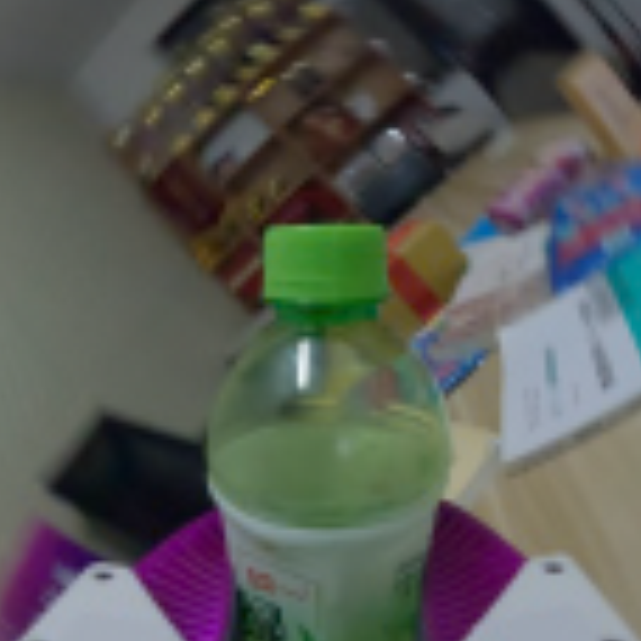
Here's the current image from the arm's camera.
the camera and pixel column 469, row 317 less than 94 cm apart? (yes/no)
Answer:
Yes
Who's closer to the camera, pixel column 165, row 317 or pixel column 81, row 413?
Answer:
Pixel column 81, row 413
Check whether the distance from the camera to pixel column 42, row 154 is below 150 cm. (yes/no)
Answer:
No
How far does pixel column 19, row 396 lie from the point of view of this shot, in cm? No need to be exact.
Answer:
About 149 cm
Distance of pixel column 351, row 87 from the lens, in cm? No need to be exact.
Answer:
About 280 cm
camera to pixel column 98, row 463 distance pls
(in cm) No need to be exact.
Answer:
About 141 cm
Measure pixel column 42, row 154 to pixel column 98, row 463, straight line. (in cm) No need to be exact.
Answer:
About 192 cm
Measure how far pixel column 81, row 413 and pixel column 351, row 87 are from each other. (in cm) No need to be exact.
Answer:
About 238 cm
